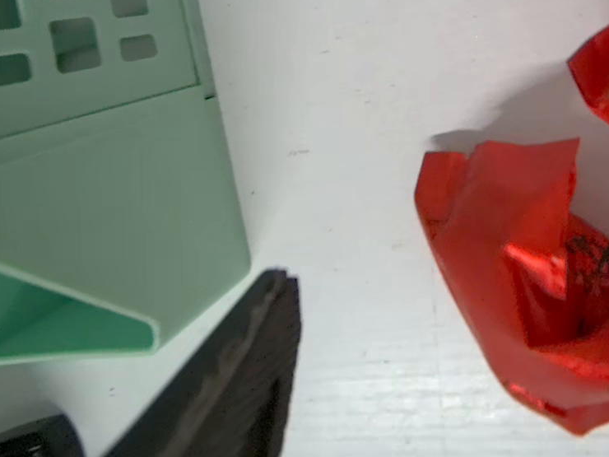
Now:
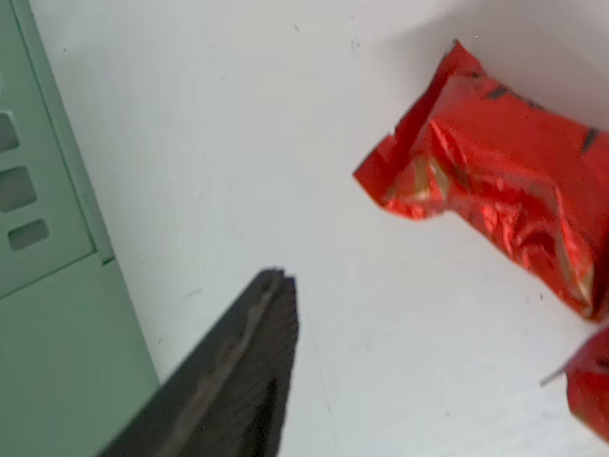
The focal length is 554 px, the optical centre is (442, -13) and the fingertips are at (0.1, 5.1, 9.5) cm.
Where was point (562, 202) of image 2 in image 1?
out of view
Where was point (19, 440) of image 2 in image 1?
[116, 262]
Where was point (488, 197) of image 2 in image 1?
out of view
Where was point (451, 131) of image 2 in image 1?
out of view
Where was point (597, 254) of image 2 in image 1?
out of view
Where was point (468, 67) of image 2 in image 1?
out of view
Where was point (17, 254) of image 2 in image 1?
[126, 65]
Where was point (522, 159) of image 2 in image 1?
out of view
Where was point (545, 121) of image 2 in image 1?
out of view
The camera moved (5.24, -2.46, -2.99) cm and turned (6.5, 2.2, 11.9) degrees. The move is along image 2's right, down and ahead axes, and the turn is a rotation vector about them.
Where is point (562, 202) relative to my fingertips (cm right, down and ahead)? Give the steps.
Same point in image 1: out of view, so can't triangulate
Depth ≈ 13.5 cm
Right of the camera ≈ 2.9 cm
Down from the camera ≈ 4.9 cm
From the fingertips = (right, down, depth) − fingertips = (2.9, 4.9, 13.5) − (0.1, 5.1, 9.5) = (2.8, -0.2, 4.0) cm
Would closing now pinch that exact spot? no
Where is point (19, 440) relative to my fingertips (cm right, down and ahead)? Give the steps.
Same point in image 1: (116, 262)
Lens distortion: small
Without the rotation = (116, 262) rotated by (-6.5, -2.2, -11.9) degrees = (138, 425)
Parallax in x = 138 − 19 = 119 px
Pixels from centre = 138 − 442 = -304 px
Depth = (focal length × move right − pixels from centre × move ahead) ÷ parallax = (554 × 5.24 − (-304) × (-2.99)) ÷ 119 = (2902.96 − 908.96) ÷ 119 = 1994 ÷ 119 = 16.8 cm
Right of the camera ≈ -12.9 cm
Down from the camera ≈ 12.9 cm
From the fingertips = (right, down, depth) − fingertips = (-12.9, 12.9, 16.8) − (0.1, 5.1, 9.5) = (-13.0, 7.8, 7.3) cm
Would closing now pinch that exact spot? no
